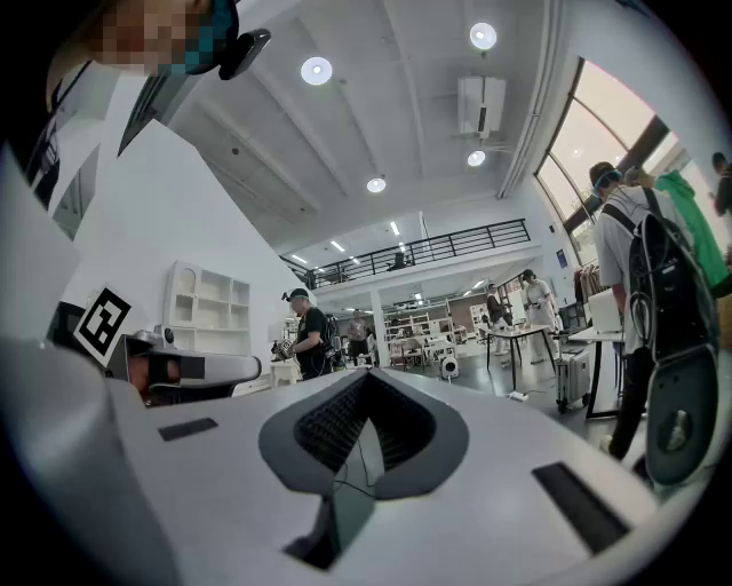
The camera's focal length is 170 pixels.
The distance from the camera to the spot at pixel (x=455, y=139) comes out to 13.3 ft.
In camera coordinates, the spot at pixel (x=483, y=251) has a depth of 15.4 ft.
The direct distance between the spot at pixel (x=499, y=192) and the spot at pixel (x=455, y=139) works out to 7.9 ft.
